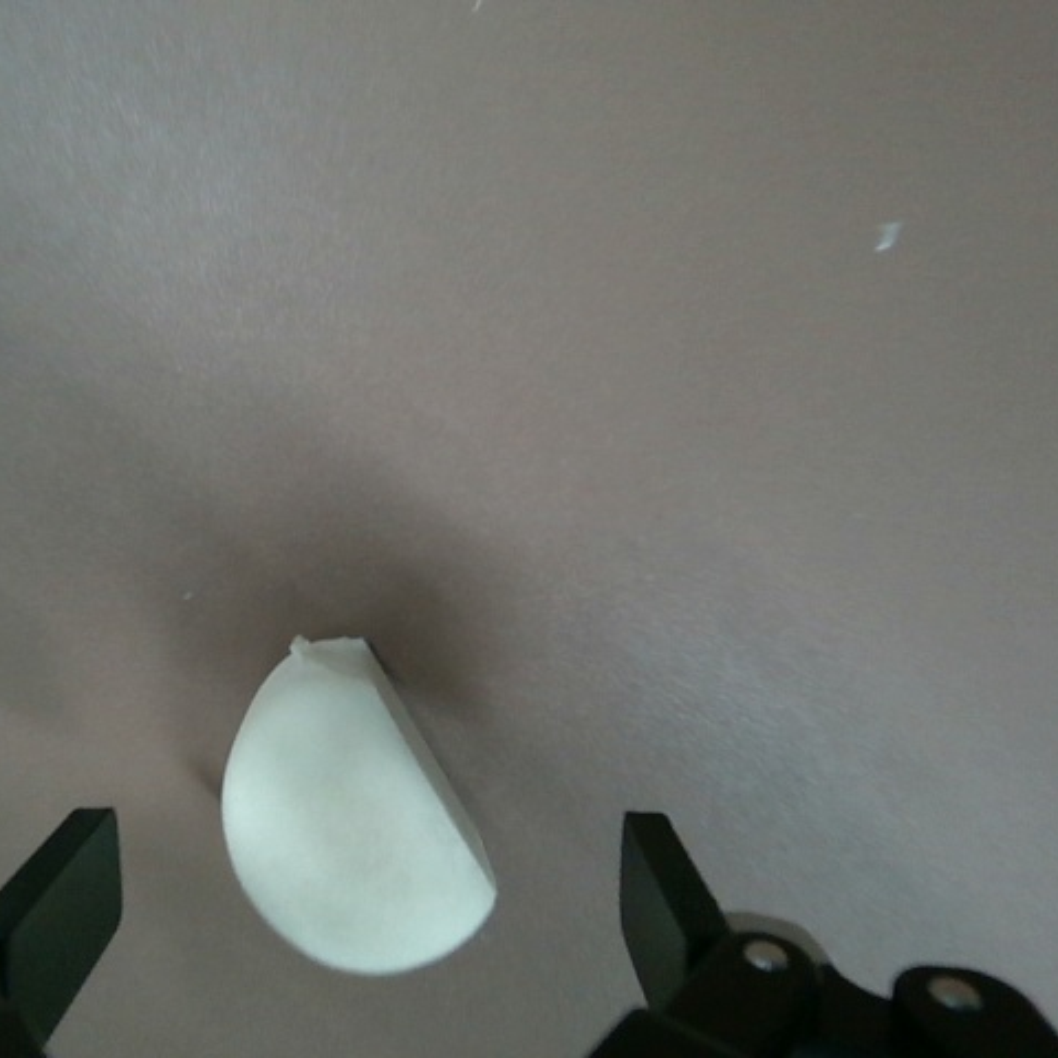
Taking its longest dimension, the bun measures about 6.5 centimeters.
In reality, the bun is 4.5 centimeters wide.
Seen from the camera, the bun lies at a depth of 16.5 centimeters.
